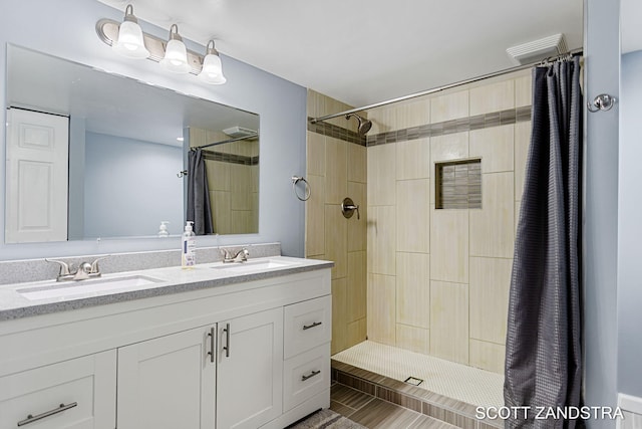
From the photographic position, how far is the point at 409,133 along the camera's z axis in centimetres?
316

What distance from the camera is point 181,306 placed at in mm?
1519

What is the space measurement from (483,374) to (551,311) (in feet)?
4.08

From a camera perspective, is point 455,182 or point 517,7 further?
point 455,182

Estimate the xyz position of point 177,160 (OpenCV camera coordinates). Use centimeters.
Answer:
(-84, -32, 206)

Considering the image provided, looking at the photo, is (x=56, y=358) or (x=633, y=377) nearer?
(x=56, y=358)

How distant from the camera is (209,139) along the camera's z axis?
221cm

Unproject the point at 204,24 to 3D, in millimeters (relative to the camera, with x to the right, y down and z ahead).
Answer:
(-639, -1037, 1924)

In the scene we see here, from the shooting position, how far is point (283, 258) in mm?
2426

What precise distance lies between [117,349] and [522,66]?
7.46 ft

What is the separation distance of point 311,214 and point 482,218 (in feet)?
4.43

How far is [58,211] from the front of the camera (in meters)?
1.61

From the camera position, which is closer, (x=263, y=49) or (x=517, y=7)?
(x=517, y=7)

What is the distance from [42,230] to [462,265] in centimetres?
274

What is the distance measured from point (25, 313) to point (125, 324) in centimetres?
32

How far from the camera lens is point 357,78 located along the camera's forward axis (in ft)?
8.82

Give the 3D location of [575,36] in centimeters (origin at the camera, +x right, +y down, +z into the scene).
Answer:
(146, -102, 201)

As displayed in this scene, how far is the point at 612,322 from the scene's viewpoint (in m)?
1.45

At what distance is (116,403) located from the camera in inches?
51.6

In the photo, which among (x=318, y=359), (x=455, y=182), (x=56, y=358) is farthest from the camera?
(x=455, y=182)

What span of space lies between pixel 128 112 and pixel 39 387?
1.32 metres

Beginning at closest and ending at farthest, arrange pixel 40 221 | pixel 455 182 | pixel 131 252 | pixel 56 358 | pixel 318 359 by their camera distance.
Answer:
1. pixel 56 358
2. pixel 40 221
3. pixel 131 252
4. pixel 318 359
5. pixel 455 182

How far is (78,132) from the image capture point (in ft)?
5.52
